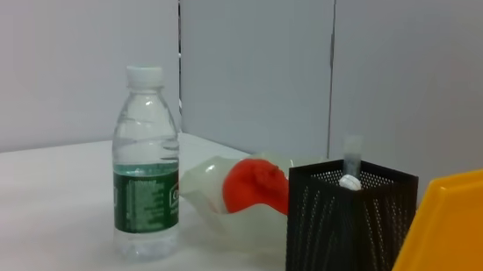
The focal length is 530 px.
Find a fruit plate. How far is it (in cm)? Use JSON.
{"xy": [255, 230], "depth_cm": 49.2}
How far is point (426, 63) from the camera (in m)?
0.642
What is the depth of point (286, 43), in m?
0.826
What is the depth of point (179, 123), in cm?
106.9
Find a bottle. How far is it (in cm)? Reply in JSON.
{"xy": [145, 136], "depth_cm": 47.8}
